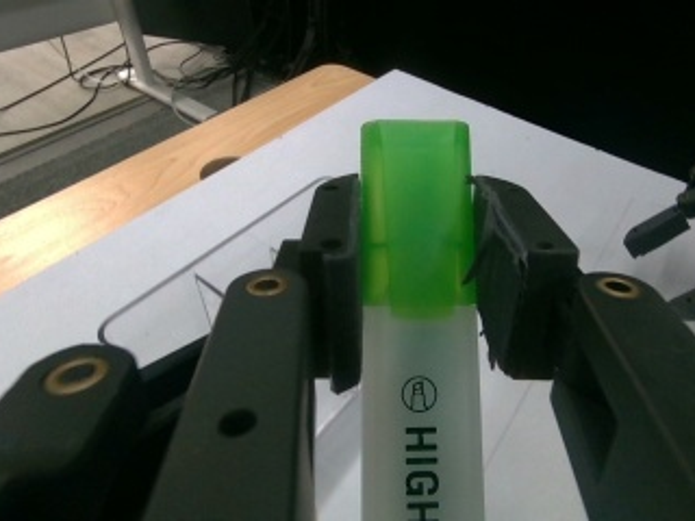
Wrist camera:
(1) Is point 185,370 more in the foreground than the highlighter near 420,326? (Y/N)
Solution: Y
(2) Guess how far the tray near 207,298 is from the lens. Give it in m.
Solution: Approximately 0.320 m
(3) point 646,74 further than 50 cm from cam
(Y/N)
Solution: Y
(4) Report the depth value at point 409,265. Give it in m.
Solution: Approximately 0.097 m
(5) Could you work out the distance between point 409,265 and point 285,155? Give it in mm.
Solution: Approximately 360 mm
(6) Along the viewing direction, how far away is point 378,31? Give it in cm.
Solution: Approximately 125.5 cm
